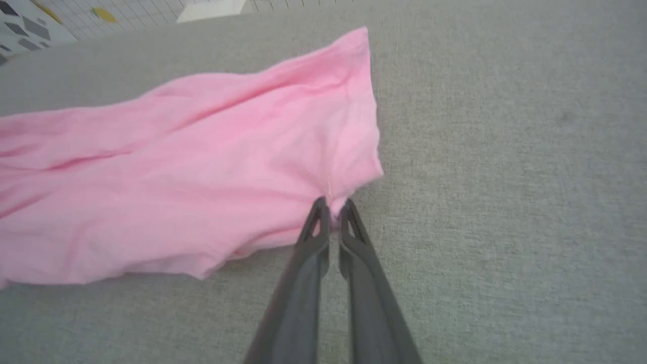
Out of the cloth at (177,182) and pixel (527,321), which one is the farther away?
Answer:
The cloth at (177,182)
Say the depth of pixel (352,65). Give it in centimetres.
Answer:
~18.2 centimetres
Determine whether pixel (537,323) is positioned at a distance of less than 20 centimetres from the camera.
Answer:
Yep
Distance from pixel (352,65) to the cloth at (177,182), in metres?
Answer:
~0.145 metres
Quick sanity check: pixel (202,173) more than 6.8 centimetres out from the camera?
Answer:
Yep
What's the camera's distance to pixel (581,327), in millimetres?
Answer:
~114 millimetres
